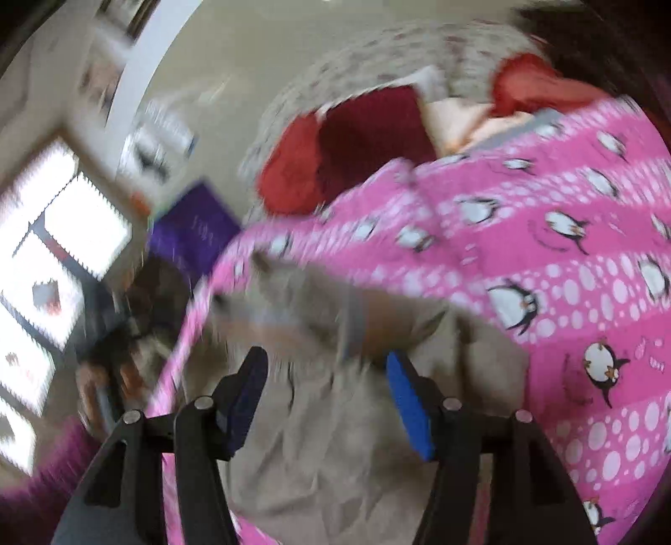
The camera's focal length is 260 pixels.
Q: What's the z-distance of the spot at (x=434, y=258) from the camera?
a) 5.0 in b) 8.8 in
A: b
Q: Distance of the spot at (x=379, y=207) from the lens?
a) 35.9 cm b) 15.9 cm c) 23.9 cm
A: a
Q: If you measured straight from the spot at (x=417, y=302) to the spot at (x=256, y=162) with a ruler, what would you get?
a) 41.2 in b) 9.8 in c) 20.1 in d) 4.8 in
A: a
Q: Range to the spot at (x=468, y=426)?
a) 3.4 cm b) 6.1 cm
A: b
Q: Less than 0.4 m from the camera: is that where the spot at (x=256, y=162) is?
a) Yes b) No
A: b
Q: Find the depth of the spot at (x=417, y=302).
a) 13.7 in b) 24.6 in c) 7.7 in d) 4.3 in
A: c
